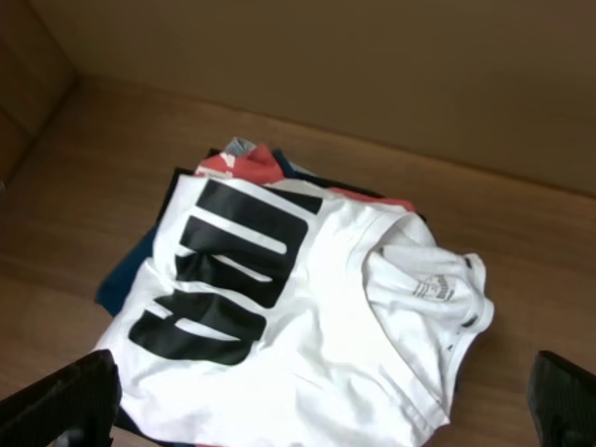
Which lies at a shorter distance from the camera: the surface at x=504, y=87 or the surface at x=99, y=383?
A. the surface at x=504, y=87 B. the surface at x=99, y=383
B.
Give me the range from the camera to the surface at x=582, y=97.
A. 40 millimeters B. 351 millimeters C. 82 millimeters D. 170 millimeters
B.
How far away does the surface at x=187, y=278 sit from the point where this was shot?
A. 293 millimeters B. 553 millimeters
A.
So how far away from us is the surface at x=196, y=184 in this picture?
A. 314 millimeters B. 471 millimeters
A.
